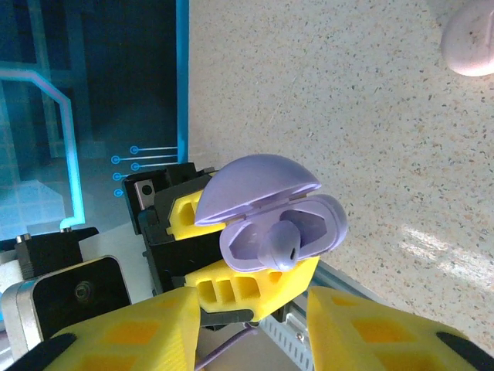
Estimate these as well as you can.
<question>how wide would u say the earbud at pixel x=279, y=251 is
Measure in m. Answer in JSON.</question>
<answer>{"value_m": 0.012}</answer>
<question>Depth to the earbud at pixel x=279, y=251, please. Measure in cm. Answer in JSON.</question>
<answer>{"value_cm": 9.9}</answer>
